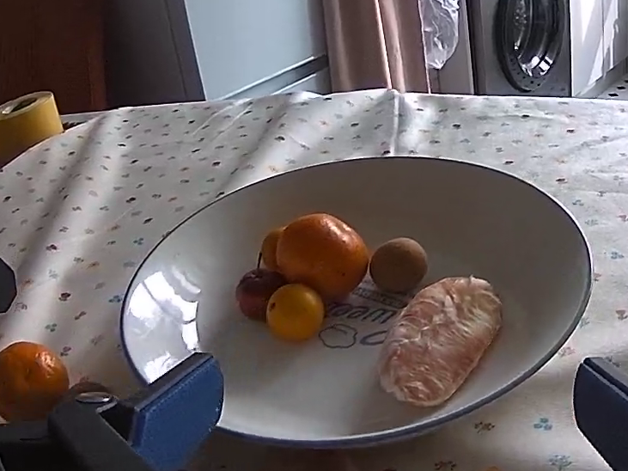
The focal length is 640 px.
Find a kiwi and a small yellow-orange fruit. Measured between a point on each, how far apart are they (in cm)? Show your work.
Kiwi: pixel (399, 264), depth ≈ 29.9 cm
Small yellow-orange fruit: pixel (294, 311), depth ≈ 27.6 cm
Offset across the image ≈ 5.0 cm
Depth offset = 29.9 − 27.6 = 2.3 cm
Straight-line distance = √(offset across the image² + depth offset²) = √(5.0² + 2.3²) = 5.5 cm
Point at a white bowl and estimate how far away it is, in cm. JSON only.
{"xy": [558, 219], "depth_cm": 29.1}
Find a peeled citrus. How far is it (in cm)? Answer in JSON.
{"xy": [442, 339], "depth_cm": 25.1}
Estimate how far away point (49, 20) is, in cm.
109.0
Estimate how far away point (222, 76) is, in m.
1.116
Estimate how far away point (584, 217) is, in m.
0.359
